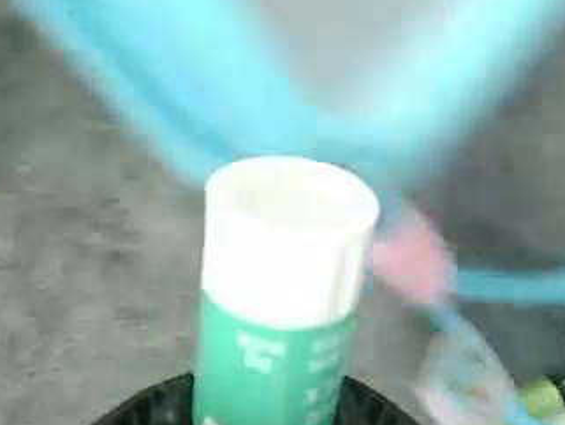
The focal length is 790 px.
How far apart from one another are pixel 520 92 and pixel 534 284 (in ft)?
0.172

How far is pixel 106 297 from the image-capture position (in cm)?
21.6

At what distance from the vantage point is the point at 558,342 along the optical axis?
0.225 metres

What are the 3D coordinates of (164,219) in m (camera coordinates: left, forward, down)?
(0.032, 0.214, 0.002)

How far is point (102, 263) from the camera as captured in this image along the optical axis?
0.215 metres

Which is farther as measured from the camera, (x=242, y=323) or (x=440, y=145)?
(x=440, y=145)

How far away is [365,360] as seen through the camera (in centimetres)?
22.2

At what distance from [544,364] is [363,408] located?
122 mm

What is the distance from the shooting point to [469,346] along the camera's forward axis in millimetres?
223

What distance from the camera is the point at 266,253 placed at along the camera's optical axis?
0.102 metres

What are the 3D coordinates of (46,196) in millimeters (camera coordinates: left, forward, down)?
(62, 212, -4)

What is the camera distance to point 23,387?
0.219 metres

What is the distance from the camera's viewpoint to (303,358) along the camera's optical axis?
0.109 meters

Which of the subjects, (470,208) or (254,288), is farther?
(470,208)

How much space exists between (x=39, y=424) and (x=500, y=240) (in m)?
0.139

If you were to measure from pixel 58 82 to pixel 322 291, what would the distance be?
0.419 ft

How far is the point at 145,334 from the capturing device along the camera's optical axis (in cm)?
21.8

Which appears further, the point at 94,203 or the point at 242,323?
the point at 94,203

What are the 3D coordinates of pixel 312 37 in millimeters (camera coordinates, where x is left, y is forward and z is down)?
(-8, 209, -45)

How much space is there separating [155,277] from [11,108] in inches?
2.22

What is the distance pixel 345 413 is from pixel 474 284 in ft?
0.356
